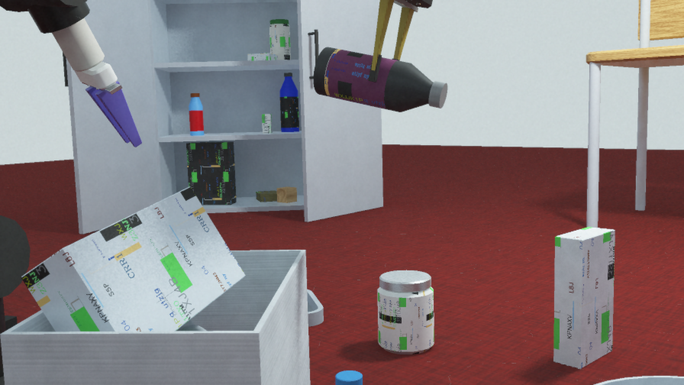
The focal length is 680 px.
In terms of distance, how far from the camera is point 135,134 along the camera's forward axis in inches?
41.06

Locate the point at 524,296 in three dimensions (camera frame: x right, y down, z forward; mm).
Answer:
(318, 181, 1192)

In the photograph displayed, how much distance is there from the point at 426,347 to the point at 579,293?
215mm

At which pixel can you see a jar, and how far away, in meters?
(405,312), 0.917 meters

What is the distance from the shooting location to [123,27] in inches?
81.36

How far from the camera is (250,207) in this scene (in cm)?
227.7

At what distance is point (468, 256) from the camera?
1522 millimetres

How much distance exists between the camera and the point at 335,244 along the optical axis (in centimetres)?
169.8

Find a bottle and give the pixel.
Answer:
[388,88]

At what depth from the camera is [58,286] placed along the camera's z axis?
55.8 centimetres

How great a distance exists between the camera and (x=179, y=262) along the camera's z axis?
2.100ft

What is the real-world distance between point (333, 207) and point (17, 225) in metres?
1.357

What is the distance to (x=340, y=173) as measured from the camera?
211.9cm

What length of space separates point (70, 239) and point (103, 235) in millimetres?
1385

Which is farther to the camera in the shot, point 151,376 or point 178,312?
point 178,312

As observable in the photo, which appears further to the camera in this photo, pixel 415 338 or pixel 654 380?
pixel 415 338

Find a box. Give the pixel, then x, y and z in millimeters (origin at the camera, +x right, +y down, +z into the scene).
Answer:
[137, 272], at (-177, 69, 595)

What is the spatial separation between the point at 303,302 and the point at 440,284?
56.2 centimetres

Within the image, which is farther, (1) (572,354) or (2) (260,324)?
(1) (572,354)

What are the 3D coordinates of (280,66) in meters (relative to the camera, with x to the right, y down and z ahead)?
(-0.206, -0.423, 2.291)
